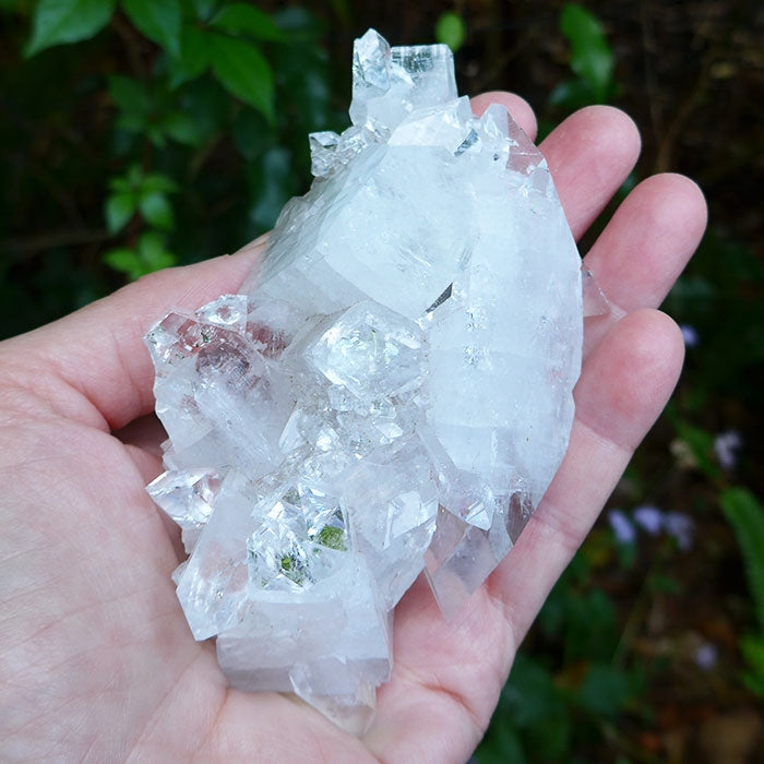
How long is the clear quartz crystal at (370, 390), measured along its longest visible side? A rough figure will do.
=> Around 11 cm
Check whether the width of the clear quartz crystal at (370, 390) is under 3 cm. Write 1 for yes and 0 for no.
=> 0
What depth does the camera see the clear quartz crystal at (370, 390) at? A rough figure will do.
=> Around 21 cm
